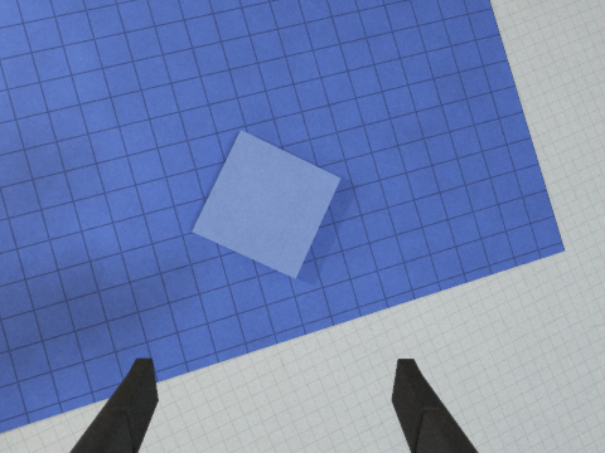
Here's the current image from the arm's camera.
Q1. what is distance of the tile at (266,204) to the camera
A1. 13.0 inches

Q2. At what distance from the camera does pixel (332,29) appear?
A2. 14.1 inches

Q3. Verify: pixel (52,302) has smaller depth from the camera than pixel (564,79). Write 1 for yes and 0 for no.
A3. 1

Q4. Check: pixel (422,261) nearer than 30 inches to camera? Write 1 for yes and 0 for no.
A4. 1

